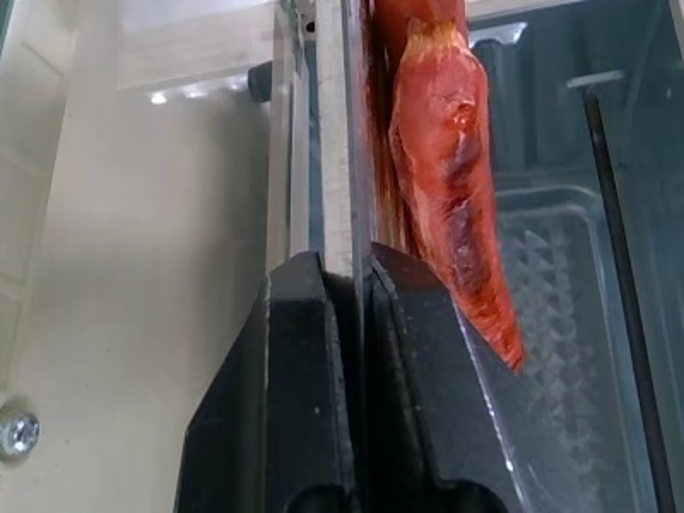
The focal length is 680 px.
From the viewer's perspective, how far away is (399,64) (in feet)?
0.391

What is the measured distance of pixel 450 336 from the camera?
7.1 centimetres

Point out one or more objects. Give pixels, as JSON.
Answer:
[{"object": "flat glass door", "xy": [168, 127]}]

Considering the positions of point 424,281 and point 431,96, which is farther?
point 431,96

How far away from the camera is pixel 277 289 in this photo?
0.259 feet

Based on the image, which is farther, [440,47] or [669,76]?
[669,76]

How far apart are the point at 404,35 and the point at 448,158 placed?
0.076 ft

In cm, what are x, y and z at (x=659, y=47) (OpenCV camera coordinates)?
(12.1, -8.0, 25.9)

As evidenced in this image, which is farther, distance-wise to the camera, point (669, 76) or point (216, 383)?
point (669, 76)

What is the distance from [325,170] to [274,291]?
22 mm

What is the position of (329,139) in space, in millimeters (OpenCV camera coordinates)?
(-2, -17, 95)

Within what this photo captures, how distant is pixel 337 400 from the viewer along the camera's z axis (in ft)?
0.210

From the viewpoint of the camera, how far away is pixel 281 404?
6.3 cm

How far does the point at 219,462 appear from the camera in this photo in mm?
61

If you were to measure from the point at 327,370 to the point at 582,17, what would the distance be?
0.807 feet

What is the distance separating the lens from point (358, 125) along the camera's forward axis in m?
0.100

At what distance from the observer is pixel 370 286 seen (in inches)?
3.22

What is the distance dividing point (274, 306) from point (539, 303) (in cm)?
29.3
